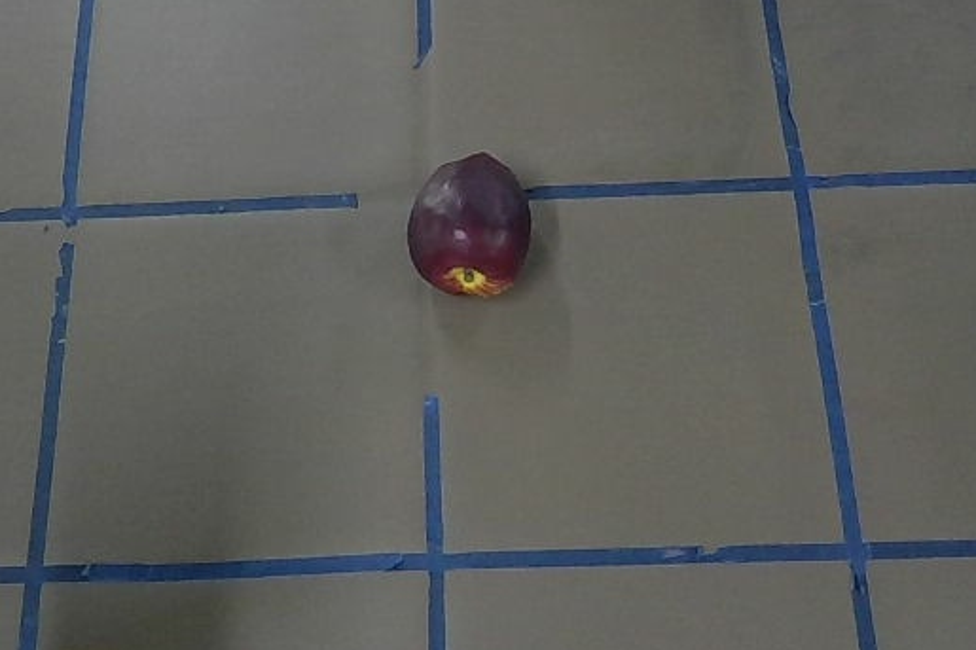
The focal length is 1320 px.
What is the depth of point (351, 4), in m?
0.952
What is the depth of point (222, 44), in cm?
94.5
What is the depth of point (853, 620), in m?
0.763
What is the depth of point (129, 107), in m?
0.930
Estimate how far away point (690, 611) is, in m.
0.769
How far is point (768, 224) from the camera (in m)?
0.864
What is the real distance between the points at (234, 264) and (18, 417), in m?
0.167
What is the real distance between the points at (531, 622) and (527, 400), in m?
0.134
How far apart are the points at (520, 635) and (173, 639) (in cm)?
20.3
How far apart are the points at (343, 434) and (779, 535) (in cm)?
26.7
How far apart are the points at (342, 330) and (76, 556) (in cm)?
21.2
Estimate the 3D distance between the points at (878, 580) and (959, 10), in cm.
40.2
